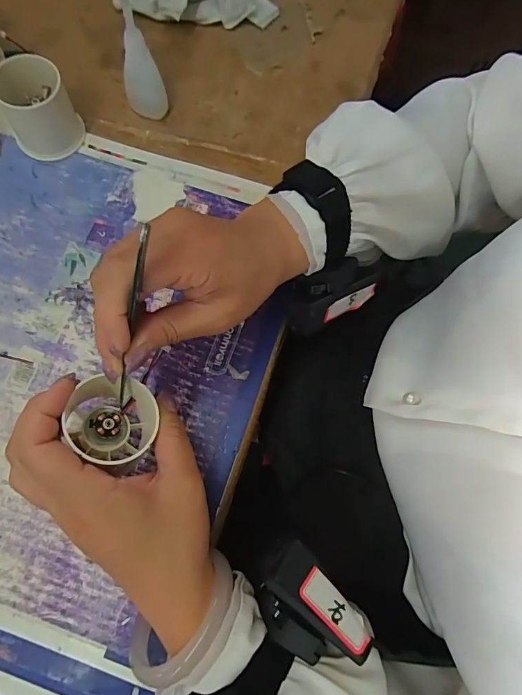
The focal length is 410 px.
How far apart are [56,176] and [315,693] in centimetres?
40.1

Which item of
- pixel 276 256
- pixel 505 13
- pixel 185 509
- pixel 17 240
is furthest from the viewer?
pixel 505 13

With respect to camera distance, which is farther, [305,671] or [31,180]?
[31,180]

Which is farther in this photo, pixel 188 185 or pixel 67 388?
pixel 188 185

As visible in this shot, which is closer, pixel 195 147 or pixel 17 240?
pixel 17 240

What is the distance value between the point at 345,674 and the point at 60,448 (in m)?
0.192

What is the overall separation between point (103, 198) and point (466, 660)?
0.380m

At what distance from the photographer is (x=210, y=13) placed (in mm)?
396

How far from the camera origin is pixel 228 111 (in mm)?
371

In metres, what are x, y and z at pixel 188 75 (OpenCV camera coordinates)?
(-0.068, -0.249, 0.380)

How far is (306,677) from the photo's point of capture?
0.684 ft

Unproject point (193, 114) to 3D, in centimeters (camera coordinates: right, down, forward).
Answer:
(-6.2, -20.6, 36.6)

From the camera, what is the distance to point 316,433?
12.52 inches

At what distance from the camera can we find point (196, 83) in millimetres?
377

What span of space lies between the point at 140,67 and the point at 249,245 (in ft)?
0.729

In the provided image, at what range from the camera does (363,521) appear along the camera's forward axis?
0.318 metres

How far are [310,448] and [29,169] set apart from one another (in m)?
0.327

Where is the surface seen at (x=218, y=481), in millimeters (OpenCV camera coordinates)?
(-30, 93, 272)

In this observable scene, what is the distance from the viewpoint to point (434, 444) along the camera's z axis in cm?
22.4

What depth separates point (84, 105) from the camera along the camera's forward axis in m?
0.355

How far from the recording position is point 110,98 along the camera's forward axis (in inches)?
14.23

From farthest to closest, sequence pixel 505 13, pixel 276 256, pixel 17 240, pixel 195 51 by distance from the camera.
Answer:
pixel 505 13, pixel 195 51, pixel 17 240, pixel 276 256

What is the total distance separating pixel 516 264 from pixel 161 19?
39.2 cm
